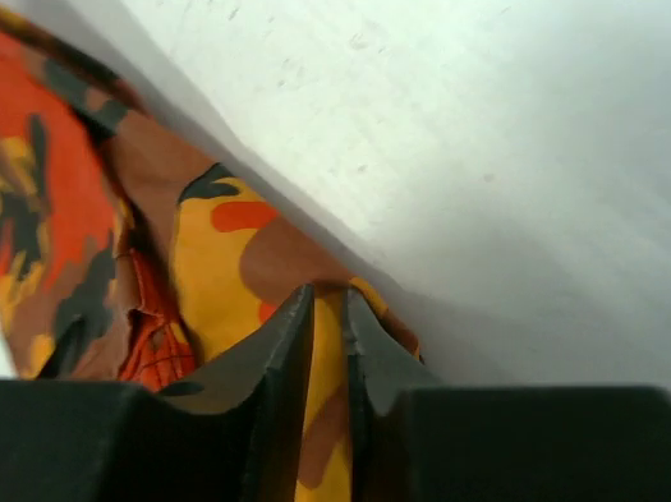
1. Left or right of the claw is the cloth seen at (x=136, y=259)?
left
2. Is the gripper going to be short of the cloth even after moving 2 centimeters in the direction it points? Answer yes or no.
Yes.
